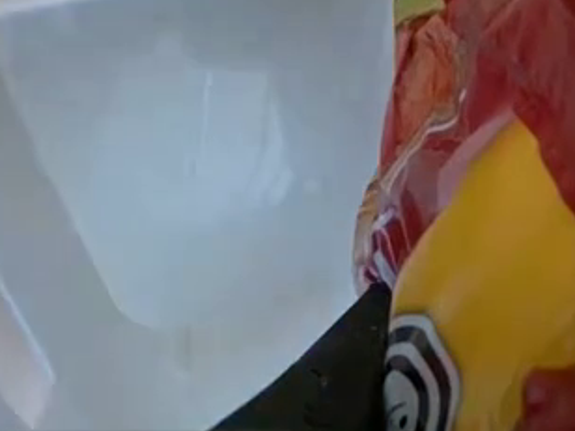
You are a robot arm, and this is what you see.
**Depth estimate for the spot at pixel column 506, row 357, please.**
Looks like 6.2 centimetres.

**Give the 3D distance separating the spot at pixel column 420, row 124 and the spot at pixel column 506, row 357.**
Roughly 4.0 centimetres.

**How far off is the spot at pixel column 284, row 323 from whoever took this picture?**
22.5 centimetres from the camera.

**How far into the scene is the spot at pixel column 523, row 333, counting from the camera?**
Maybe 6.1 centimetres.

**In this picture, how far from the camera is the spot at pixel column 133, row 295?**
It's roughly 21.8 centimetres from the lens.

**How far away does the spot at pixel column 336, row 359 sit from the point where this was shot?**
Estimated at 7.3 centimetres.

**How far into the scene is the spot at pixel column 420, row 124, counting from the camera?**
I'd say 8.9 centimetres.

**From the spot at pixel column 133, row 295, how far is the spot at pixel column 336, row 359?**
15.5 centimetres or so.

